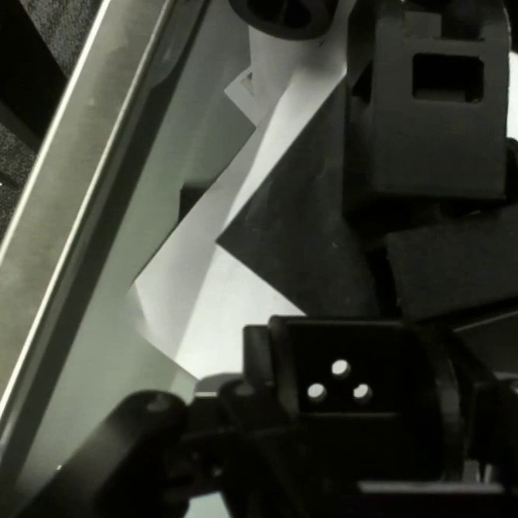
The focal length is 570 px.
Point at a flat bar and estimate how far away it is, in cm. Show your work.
Location: (501, 251)
Endpoints: (489, 212), (509, 300)
Size in pixels = √((509 − 489)² + (300 − 212)²) = 90 px
Real size ≈ 3.1 cm
Distance from the camera = focal length × real size / size in pixels = 570 × 3.1 / 90 = 19.6 cm
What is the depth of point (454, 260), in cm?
19.2
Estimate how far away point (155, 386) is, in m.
0.218
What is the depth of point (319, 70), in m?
0.227
